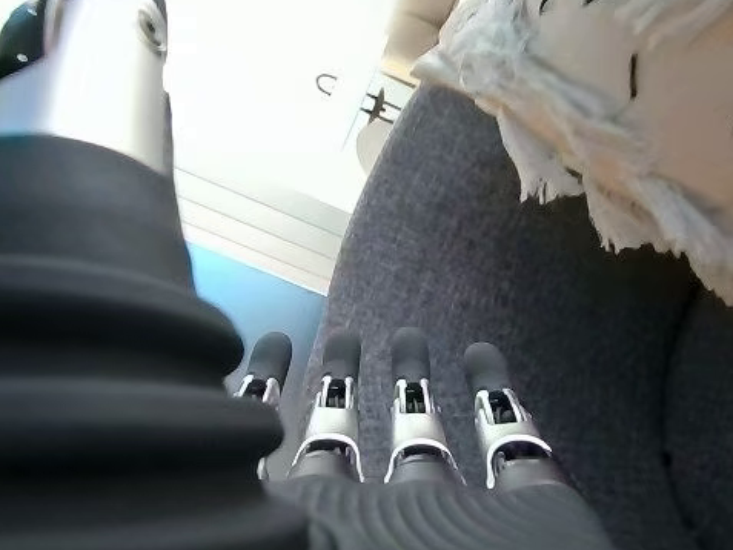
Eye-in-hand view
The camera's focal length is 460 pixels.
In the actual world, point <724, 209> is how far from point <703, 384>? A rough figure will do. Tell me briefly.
Roughly 20 centimeters in a straight line.
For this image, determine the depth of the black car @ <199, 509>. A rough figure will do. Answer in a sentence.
The camera can't see the black car from here.
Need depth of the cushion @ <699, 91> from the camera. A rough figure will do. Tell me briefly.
25 centimeters.
